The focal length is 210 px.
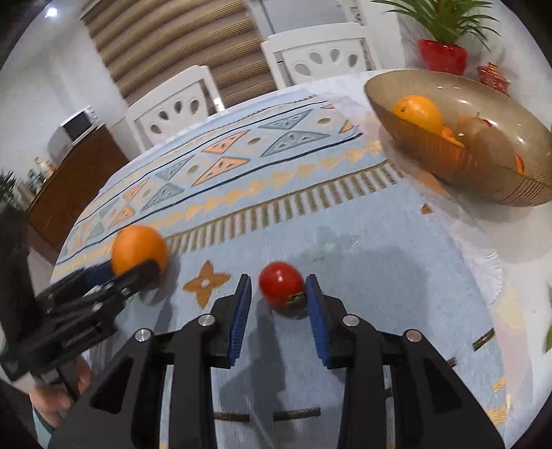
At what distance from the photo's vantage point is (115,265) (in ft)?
0.473

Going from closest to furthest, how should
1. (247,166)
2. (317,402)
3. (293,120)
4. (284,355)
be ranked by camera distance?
(317,402) → (284,355) → (247,166) → (293,120)

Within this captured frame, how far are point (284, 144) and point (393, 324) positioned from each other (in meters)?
0.223

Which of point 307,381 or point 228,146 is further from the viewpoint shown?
point 228,146

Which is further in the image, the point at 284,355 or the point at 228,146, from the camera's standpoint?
the point at 228,146

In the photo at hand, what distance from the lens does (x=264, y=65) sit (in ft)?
4.369

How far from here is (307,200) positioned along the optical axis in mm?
180

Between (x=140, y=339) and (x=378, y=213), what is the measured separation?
0.163 metres

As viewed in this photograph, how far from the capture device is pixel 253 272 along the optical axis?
0.153m

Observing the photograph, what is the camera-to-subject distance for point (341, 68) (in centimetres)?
51.4

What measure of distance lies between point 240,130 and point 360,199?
23.5 cm

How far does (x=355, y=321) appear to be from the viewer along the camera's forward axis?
0.077 metres

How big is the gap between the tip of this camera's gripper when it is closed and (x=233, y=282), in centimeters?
4.0

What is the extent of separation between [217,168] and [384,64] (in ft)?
2.386

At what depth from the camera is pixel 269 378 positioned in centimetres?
10.0

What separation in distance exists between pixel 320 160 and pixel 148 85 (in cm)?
191.0

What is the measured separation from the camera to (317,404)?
8.3cm

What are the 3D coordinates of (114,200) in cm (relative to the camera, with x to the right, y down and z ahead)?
(-34.6, -5.9, 35.5)

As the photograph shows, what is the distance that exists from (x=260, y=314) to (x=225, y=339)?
0.060 meters

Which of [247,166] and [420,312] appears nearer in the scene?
[420,312]

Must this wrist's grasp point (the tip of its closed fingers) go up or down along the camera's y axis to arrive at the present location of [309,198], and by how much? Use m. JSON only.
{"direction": "up", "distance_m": 0.061}

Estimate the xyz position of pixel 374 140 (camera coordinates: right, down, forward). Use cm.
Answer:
(10.8, -9.6, 20.2)

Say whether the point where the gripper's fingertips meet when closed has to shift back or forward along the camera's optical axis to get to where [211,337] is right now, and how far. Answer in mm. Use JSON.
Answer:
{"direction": "back", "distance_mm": 58}

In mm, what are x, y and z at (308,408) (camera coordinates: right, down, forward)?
(17, 96, 82)

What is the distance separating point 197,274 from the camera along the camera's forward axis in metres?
0.167

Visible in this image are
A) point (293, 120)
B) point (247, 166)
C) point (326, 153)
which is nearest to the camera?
point (326, 153)

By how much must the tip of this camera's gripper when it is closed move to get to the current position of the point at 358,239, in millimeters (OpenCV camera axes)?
(55, -28, 10)
